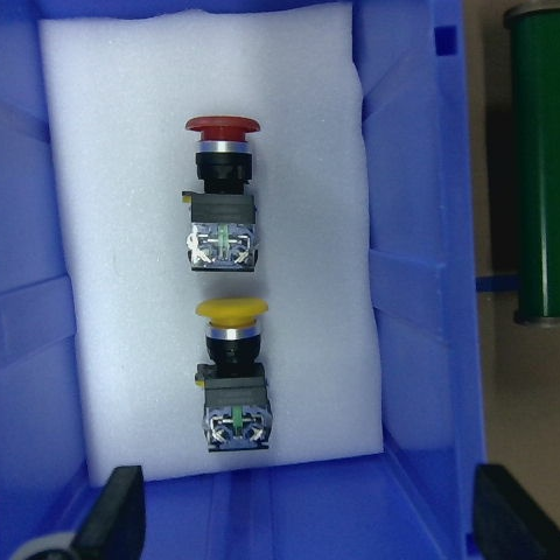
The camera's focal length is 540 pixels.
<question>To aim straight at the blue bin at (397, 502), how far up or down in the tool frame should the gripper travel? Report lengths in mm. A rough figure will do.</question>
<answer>67mm down.</answer>
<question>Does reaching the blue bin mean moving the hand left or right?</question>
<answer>Right.</answer>
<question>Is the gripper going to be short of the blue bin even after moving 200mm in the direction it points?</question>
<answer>No.</answer>
